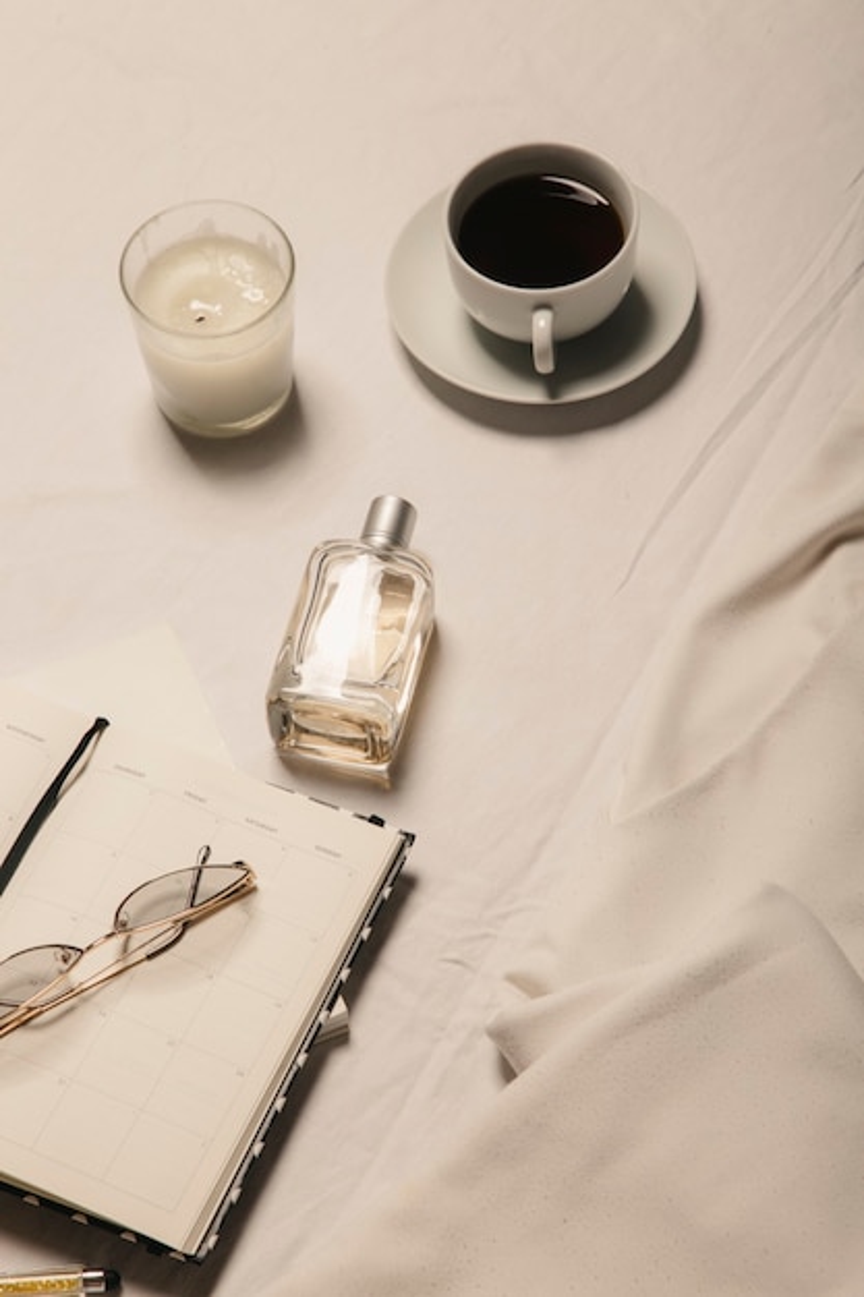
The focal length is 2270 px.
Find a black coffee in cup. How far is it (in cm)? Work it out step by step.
Pixel: (539, 231)
Edge pixels: (456, 233), (622, 228)
Size in pixels = sqrt((622 - 456)**2 + (233 - 228)**2) = 166 px
True size ~ 7.5 cm
Depth = focal length * true size / size in pixels = 2270 * 7.5 / 166 = 102.6 cm
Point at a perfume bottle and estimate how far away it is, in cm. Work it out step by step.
Pixel: (355, 647)
Edge pixels: (324, 761), (394, 496)
Size in pixels = sqrt((394 - 324)**2 + (761 - 496)**2) = 274 px
True size ~ 11.9 cm
Depth = focal length * true size / size in pixels = 2270 * 11.9 / 274 = 98.6 cm
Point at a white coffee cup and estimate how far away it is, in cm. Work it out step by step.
Pixel: (566, 270)
Edge pixels: (537, 371), (558, 146)
Size in pixels = sqrt((558 - 537)**2 + (371 - 146)**2) = 226 px
True size ~ 10.3 cm
Depth = focal length * true size / size in pixels = 2270 * 10.3 / 226 = 103.5 cm
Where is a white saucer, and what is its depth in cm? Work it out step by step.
Pixel: (510, 361)
Edge pixels: (394, 320), (688, 315)
Size in pixels = sqrt((688 - 394)**2 + (320 - 315)**2) = 294 px
True size ~ 13.8 cm
Depth = focal length * true size / size in pixels = 2270 * 13.8 / 294 = 106.6 cm
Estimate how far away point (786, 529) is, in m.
0.99
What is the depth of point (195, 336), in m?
1.00
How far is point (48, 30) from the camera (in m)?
1.17
